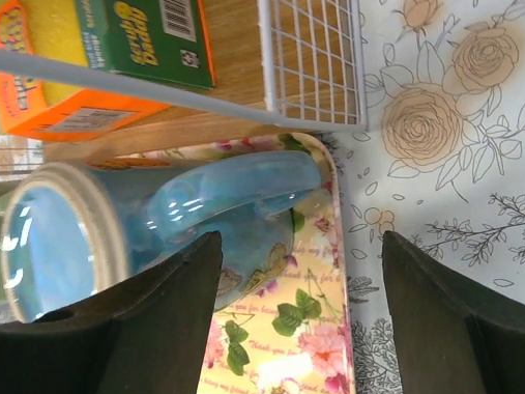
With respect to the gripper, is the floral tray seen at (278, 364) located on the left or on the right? Left, as far as I can tell.
